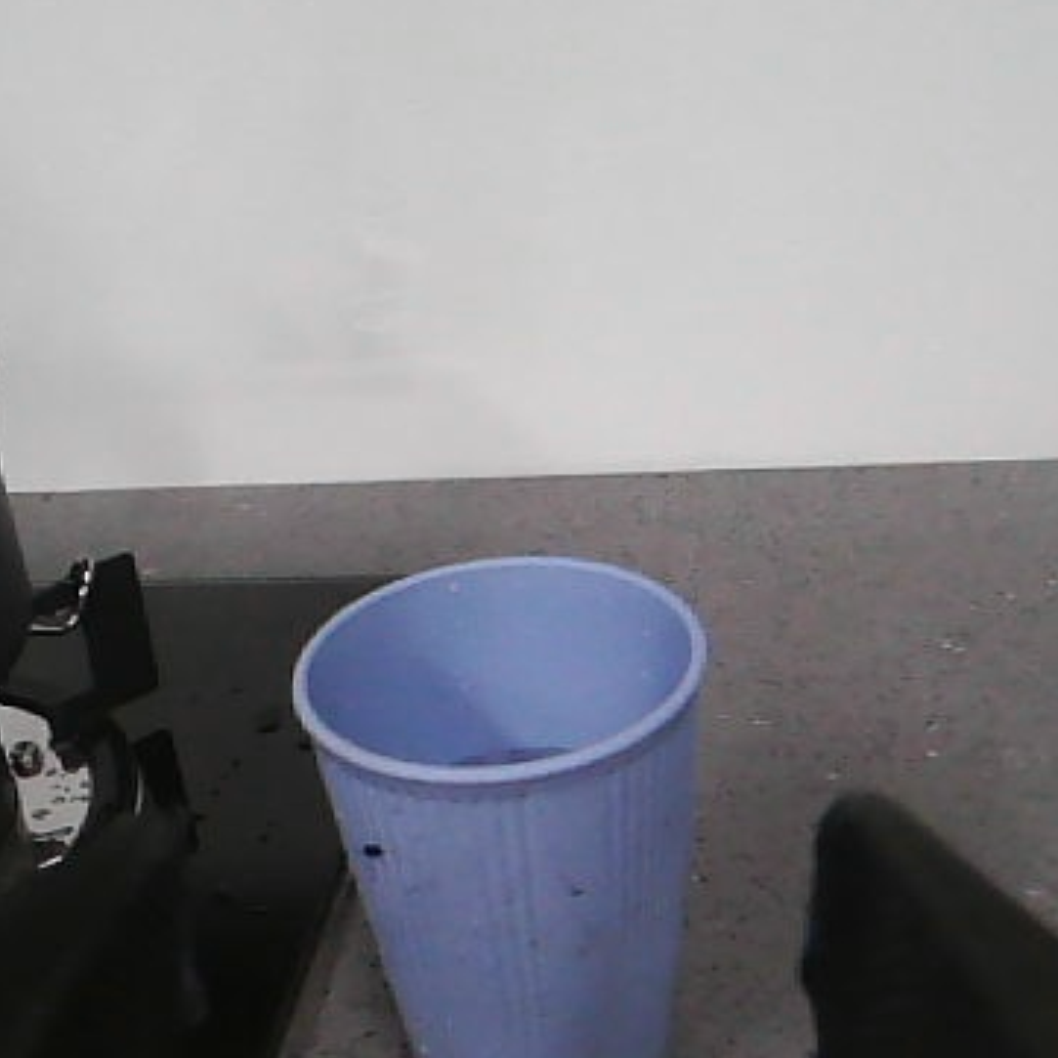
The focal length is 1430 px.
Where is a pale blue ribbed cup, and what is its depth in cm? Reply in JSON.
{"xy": [496, 707], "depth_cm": 33.3}
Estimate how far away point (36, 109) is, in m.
0.594
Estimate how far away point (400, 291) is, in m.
0.615
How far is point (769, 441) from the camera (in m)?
0.630
